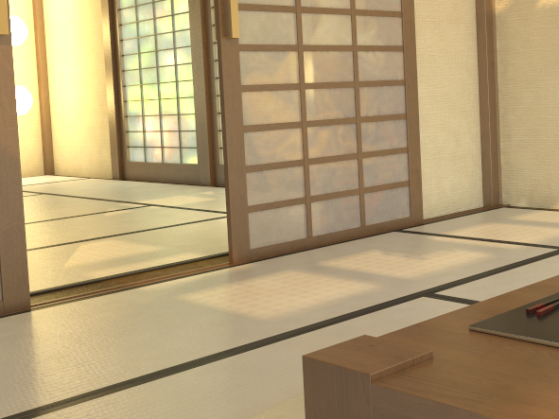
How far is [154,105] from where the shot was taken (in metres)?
7.89

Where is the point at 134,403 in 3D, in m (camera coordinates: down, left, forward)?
(0.46, 0.35, 2.06)

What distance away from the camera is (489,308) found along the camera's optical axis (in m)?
1.42

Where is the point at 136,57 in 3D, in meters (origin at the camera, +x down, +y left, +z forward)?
(-1.46, 1.37, 8.03)

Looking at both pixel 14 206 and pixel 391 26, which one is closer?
pixel 14 206

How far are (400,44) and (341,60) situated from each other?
457 millimetres

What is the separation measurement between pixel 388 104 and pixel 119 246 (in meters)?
1.57

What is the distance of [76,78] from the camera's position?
8.92 meters

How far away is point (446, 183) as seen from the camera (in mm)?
4878

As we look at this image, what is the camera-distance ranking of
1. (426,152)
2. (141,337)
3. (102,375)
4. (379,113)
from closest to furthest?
1. (102,375)
2. (141,337)
3. (379,113)
4. (426,152)

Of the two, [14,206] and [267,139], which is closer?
[14,206]

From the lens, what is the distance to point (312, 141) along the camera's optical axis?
4007mm

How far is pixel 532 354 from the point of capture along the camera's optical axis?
117cm

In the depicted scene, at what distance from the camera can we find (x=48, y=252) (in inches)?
169

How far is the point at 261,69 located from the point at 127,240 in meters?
1.32

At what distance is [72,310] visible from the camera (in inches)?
119

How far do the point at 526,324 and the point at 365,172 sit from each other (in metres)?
3.00

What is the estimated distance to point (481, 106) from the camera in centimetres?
503

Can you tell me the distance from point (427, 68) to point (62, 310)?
258 cm

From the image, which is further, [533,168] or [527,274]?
[533,168]

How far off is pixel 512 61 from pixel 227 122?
2141 millimetres

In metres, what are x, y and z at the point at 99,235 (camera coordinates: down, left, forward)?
(0.14, 1.00, 4.75)

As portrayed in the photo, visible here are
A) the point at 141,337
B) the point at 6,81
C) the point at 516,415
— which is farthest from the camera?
the point at 6,81
